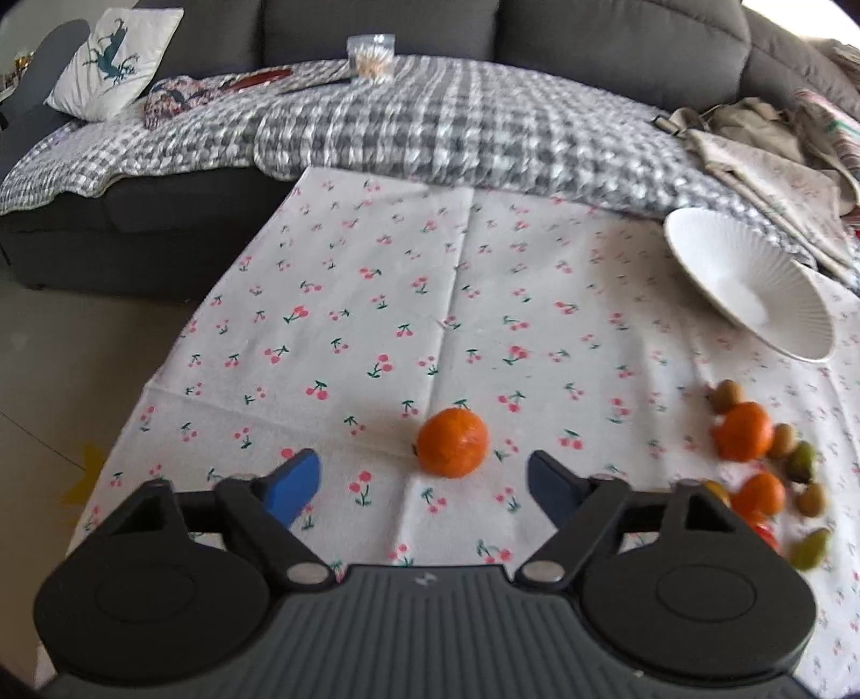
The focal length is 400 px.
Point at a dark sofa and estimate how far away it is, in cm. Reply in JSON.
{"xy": [375, 21], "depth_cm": 65.1}
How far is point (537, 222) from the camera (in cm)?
36.2
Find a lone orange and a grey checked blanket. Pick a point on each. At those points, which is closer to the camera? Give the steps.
Lone orange: pixel (453, 441), depth ≈ 19.2 cm
Grey checked blanket: pixel (430, 124), depth ≈ 38.2 cm
Depths: 19.2 < 38.2
Closer: lone orange
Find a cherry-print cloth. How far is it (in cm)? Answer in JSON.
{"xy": [375, 300], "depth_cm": 28.7}
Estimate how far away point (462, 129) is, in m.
0.381
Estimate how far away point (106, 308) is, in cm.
73.7
